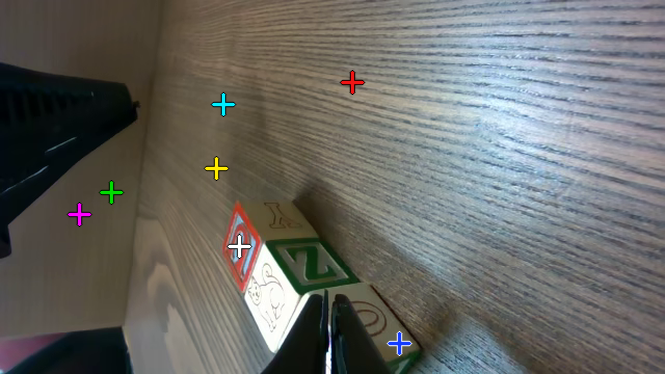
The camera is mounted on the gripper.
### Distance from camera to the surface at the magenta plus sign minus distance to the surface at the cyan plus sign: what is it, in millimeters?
roughly 193 mm

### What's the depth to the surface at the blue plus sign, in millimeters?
roughly 107 mm

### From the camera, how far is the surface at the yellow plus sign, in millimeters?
roughly 251 mm

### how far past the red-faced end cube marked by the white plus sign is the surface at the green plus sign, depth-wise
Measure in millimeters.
roughly 308 mm

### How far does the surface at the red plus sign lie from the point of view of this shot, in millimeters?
roughly 140 mm

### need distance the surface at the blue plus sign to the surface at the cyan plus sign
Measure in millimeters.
roughly 204 mm

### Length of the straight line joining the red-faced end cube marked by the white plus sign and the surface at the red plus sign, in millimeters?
roughly 85 mm

